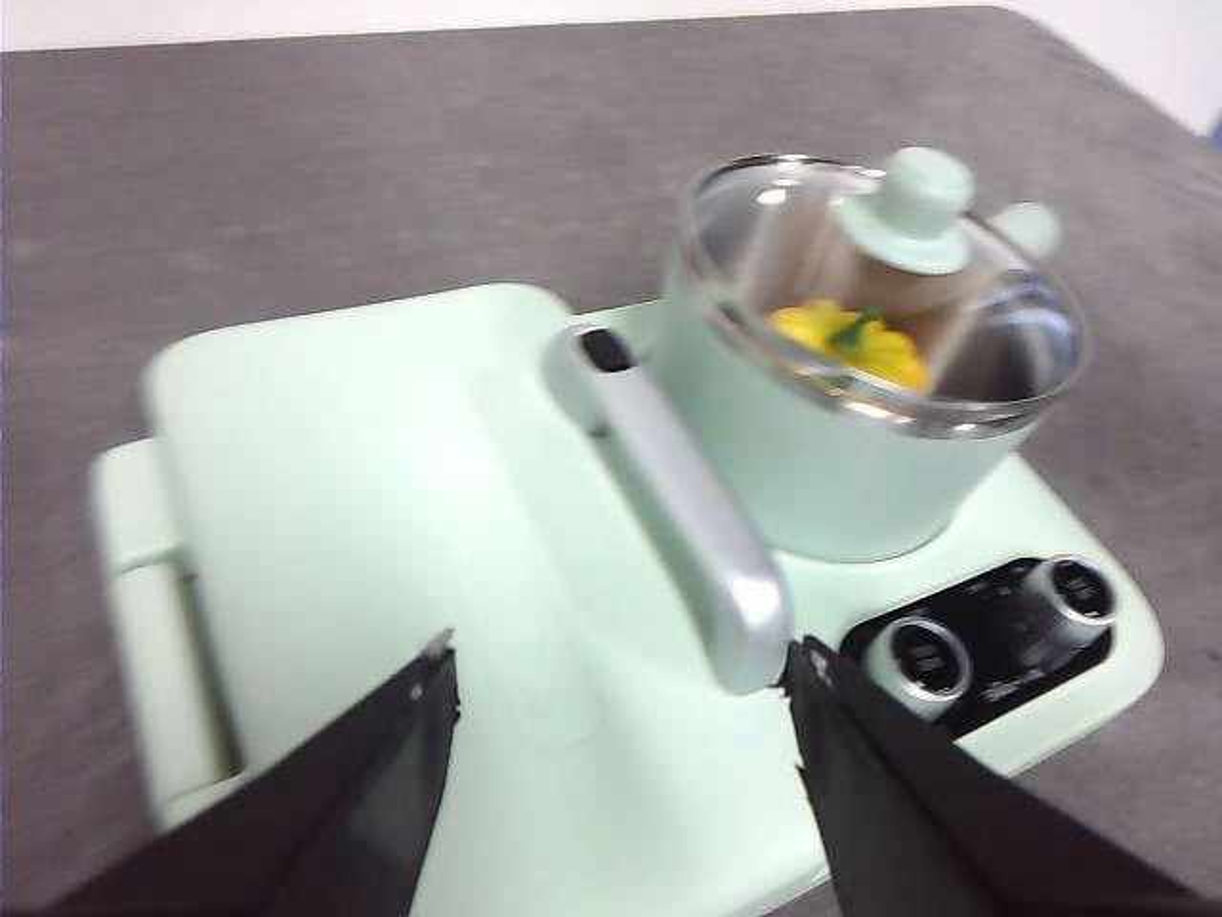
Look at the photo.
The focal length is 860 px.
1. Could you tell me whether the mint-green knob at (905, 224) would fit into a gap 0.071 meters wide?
Yes.
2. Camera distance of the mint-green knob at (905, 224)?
30.8 centimeters.
